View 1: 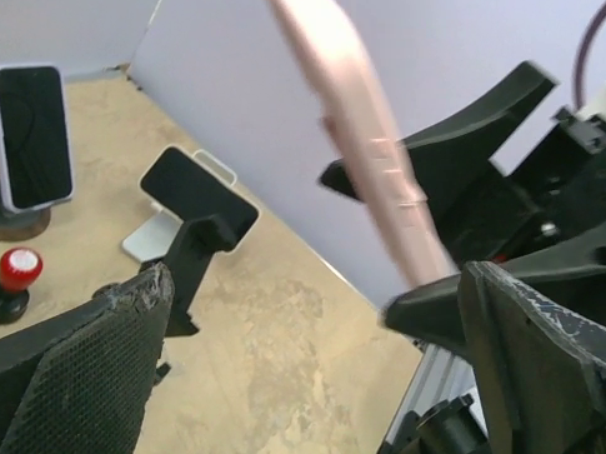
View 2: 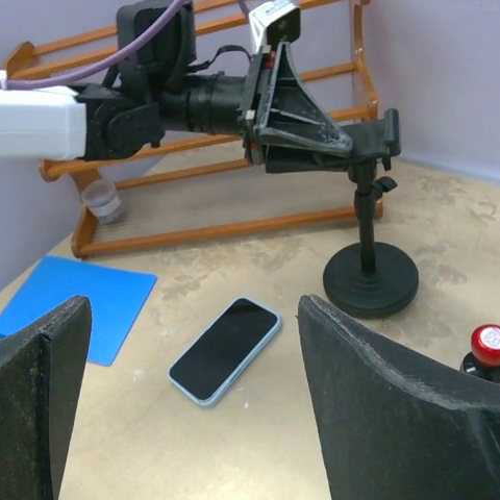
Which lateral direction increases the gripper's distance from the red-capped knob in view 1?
Right
